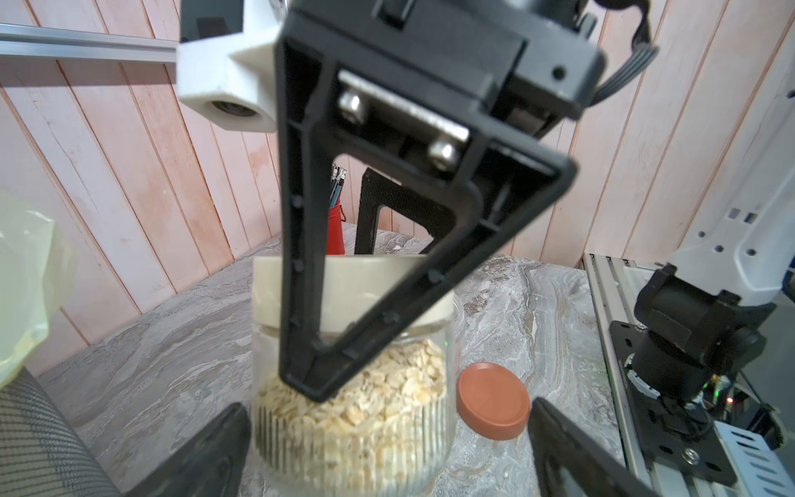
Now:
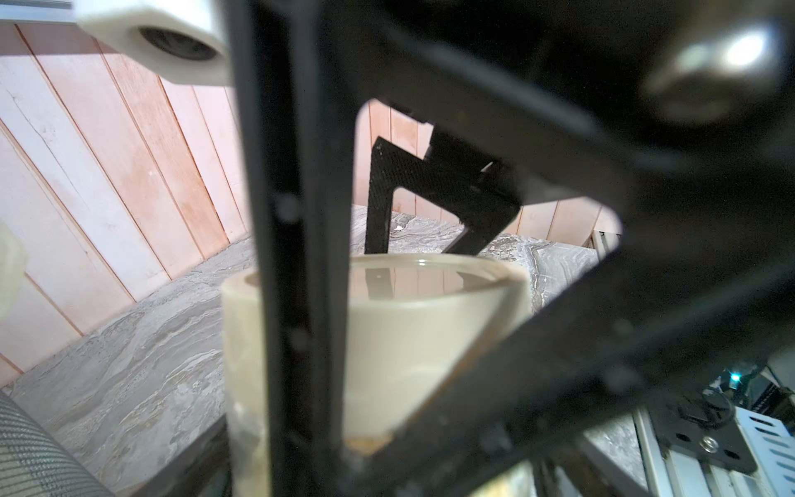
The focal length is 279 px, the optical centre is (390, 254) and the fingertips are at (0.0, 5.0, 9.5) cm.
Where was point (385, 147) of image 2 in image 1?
[372, 175]
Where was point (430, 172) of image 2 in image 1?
[405, 194]
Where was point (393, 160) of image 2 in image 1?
[378, 184]
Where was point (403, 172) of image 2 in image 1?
[384, 193]
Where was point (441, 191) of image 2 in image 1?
[413, 209]
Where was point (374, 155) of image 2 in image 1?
[363, 181]
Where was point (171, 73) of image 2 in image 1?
[224, 124]
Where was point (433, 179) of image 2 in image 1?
[407, 199]
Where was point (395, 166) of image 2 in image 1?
[379, 189]
